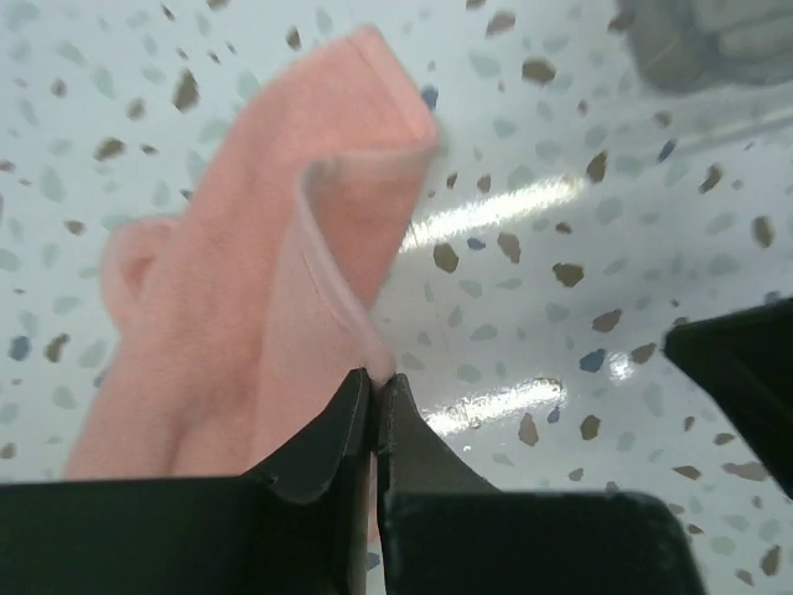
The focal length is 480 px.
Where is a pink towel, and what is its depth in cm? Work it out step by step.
Location: (238, 300)
Opposite edges: (115, 233), (380, 282)
Size in the image = √((380 − 115)² + (282 − 233)²) = 269 px
Actual size ≈ 16.6 cm
Depth = focal length × actual size ÷ size in the image = 480 × 16.6 ÷ 269 = 29.6 cm
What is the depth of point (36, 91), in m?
0.292
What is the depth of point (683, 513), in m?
0.304
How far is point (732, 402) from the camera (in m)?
0.169
